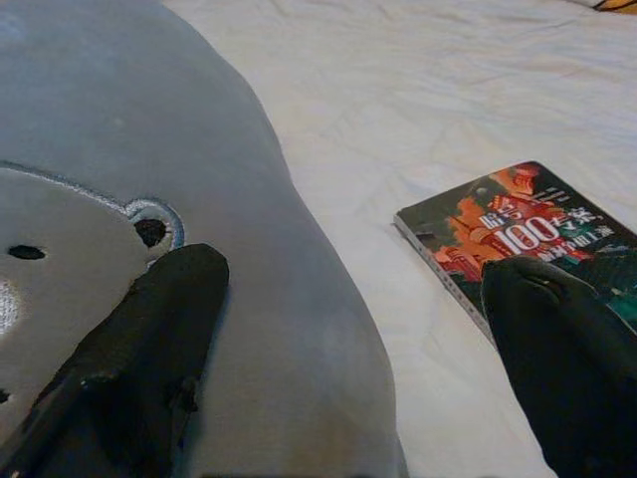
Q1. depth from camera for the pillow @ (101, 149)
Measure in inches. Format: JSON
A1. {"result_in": 4.4}

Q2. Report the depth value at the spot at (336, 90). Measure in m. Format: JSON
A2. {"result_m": 0.557}

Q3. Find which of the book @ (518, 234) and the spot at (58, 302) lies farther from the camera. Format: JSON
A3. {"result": "book @ (518, 234)"}

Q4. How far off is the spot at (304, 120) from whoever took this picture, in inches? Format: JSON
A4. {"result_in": 19.8}

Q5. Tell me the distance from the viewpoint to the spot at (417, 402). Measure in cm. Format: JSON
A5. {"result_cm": 25.7}

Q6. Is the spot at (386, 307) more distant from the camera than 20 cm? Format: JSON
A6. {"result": true}

